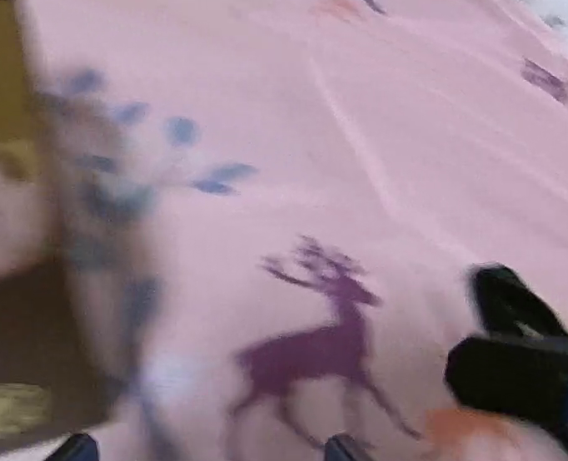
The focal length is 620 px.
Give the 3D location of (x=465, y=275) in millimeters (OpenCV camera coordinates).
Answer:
(99, 23, 326)

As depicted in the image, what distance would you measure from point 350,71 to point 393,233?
0.15 meters

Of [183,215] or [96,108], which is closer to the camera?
[183,215]

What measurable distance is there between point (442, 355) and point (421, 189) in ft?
0.37

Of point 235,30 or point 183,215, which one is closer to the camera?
point 183,215

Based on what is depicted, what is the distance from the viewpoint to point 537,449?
0.860 ft

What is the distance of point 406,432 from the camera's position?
0.26 metres

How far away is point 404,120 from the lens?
409 mm

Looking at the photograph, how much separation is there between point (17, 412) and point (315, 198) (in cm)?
20.3

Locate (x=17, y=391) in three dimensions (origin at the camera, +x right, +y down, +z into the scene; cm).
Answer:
(-9.0, 5.3, 19.0)

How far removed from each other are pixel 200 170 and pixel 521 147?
0.22 meters

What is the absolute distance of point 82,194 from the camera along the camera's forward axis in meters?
0.33

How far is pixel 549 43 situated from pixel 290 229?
367 mm

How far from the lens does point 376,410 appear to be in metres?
0.27

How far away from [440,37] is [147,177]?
0.957 ft

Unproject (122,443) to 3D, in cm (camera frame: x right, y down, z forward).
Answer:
(-6.6, 8.7, 23.7)

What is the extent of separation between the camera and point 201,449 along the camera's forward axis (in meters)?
0.24

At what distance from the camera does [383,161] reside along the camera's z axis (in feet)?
1.24

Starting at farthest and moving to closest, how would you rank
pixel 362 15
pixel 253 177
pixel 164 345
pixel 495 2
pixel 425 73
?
pixel 495 2 → pixel 362 15 → pixel 425 73 → pixel 253 177 → pixel 164 345

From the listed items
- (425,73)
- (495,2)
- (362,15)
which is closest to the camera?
(425,73)

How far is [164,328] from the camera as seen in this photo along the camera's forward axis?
10.94 inches

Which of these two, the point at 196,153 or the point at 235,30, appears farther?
the point at 235,30

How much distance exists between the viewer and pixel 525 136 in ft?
1.38
